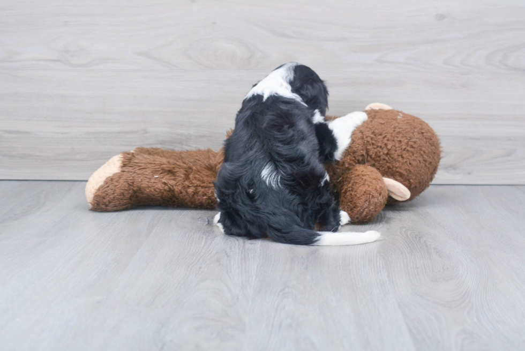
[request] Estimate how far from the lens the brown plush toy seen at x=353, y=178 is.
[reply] Roughly 92.5 centimeters.
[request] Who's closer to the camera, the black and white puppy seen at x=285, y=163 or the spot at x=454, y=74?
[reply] The black and white puppy seen at x=285, y=163 is nearer.
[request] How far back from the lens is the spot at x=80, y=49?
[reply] I'd say 110.8 centimeters.
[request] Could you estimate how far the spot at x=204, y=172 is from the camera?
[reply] Maybe 100.6 centimeters.
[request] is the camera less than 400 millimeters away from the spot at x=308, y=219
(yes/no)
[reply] No.
